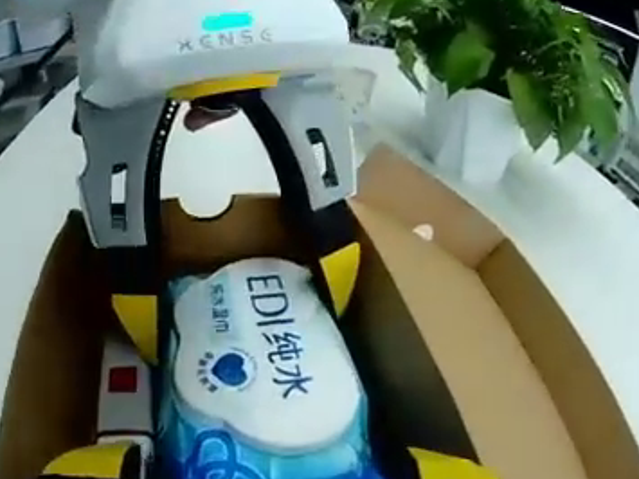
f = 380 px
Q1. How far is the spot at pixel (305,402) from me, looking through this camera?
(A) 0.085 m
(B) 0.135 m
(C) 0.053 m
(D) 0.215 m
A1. B

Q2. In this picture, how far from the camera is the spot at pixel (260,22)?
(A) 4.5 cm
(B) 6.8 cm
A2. B

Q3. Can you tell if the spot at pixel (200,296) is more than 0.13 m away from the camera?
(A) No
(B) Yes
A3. B

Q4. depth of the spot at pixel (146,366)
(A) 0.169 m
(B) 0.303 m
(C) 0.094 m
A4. A

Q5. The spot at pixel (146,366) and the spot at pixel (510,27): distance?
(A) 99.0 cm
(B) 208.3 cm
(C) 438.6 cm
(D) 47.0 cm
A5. D

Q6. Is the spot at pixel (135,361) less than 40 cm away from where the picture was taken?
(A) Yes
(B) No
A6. A

